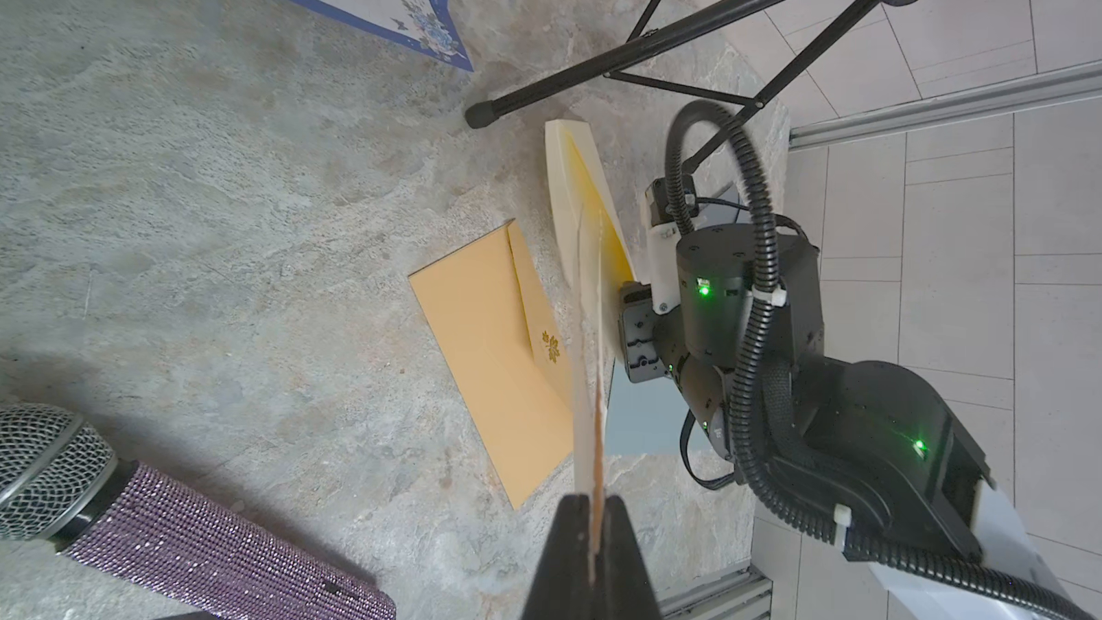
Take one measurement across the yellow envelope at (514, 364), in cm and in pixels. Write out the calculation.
Physical size ≈ 21.6 cm
Opposite edges: (461, 248), (559, 463)
Apparent size = √((559 - 461)² + (463 - 248)²) = 236 px
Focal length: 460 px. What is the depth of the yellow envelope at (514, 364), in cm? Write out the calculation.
Distance = focal length × physical size / apparent size = 460 × 21.6 / 236 = 42.1 cm
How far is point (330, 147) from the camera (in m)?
0.308
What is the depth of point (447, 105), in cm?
36.8
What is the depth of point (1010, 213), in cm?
64.6
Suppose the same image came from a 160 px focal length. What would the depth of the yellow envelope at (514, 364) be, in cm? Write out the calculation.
Distance = focal length × physical size / apparent size = 160 × 21.6 / 236 = 14.6 cm
